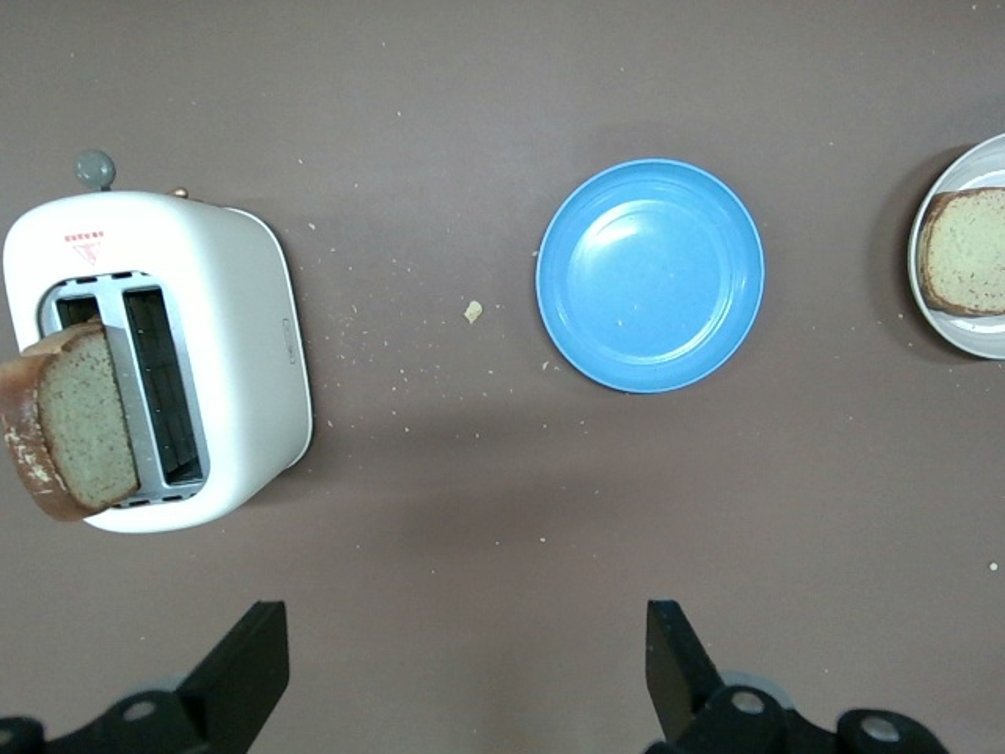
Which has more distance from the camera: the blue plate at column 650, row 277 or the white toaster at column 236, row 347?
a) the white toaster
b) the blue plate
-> b) the blue plate
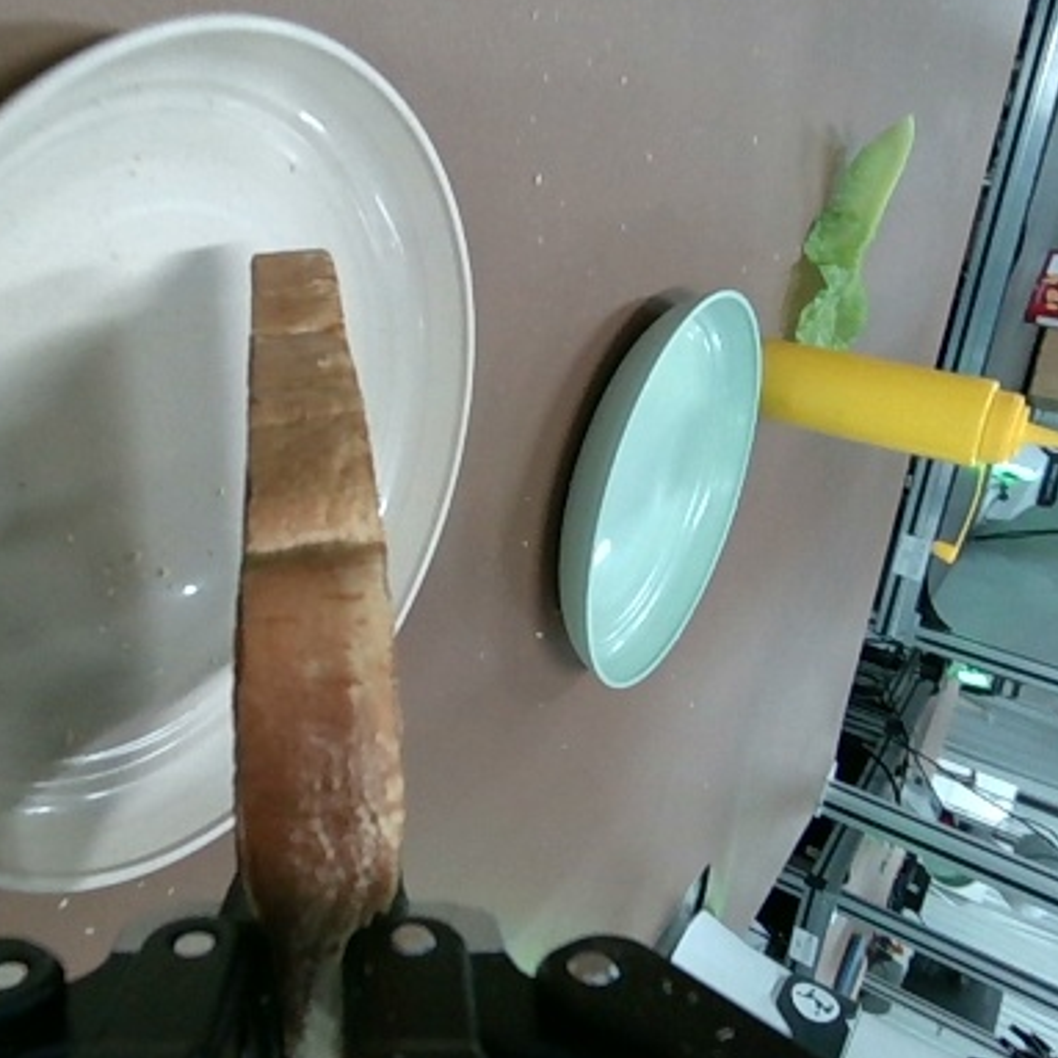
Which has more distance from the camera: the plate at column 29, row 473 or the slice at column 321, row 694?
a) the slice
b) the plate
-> b) the plate
